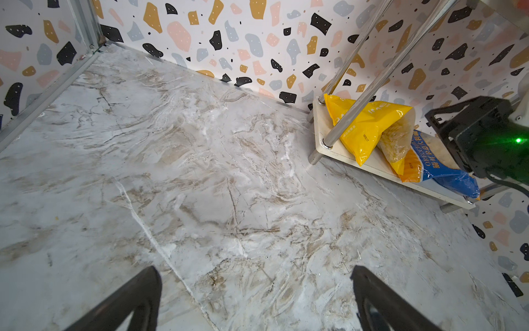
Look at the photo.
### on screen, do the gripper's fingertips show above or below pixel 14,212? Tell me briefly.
The gripper's fingertips appear below pixel 14,212 in the 2D image.

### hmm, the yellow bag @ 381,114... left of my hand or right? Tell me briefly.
Right.

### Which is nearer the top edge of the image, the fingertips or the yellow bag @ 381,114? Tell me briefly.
The yellow bag @ 381,114 is closer to the top edge than the fingertips.

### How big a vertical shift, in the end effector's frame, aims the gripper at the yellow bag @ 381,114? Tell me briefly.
Jog 18 mm up.

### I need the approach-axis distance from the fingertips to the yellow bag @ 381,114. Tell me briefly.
350 mm.

